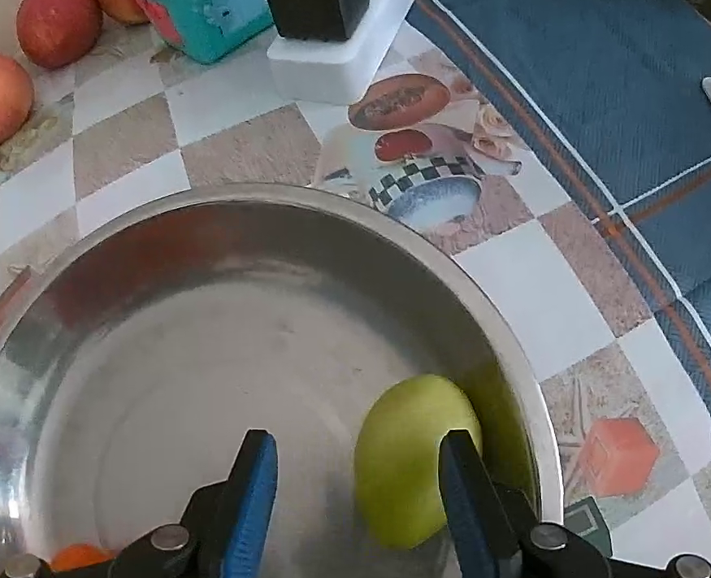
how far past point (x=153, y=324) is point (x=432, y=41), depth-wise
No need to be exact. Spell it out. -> six centimetres
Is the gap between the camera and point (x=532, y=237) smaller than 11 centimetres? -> no
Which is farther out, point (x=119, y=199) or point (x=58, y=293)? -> point (x=119, y=199)
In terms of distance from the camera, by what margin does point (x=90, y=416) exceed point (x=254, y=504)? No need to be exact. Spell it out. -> ten centimetres
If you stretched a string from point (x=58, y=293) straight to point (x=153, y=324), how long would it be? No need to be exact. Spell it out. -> five centimetres
